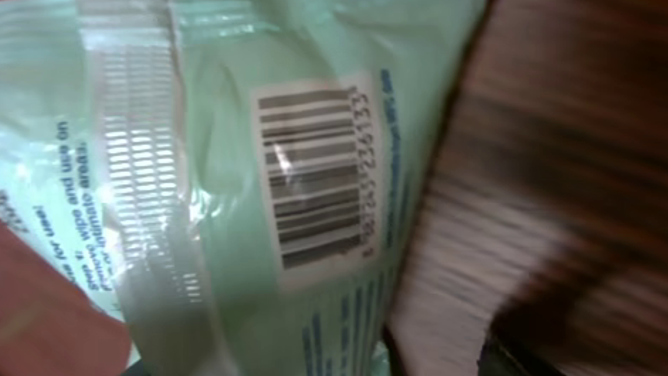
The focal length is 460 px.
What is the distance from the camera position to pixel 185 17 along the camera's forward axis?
0.203ft

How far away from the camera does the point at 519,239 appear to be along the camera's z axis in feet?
0.27

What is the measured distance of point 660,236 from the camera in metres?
0.07

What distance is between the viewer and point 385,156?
0.07 metres

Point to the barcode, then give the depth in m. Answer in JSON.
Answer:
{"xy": [316, 179], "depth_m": 0.062}

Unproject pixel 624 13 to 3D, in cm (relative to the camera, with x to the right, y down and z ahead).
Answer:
(3.8, -2.3, 5.9)

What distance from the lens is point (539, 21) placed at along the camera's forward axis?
0.211 feet

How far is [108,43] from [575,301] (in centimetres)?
8.7

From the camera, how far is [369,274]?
0.07 metres

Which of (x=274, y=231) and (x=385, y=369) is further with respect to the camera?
(x=385, y=369)

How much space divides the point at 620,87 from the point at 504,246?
0.03m

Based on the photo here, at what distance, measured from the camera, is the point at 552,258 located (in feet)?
0.27

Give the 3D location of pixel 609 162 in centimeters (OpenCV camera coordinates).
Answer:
(4.2, -0.4, 6.9)

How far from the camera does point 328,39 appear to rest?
6.5 cm

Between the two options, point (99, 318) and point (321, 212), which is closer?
point (321, 212)

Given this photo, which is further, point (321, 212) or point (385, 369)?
point (385, 369)

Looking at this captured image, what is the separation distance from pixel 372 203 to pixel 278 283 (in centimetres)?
1.8

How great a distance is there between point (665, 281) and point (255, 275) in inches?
2.61
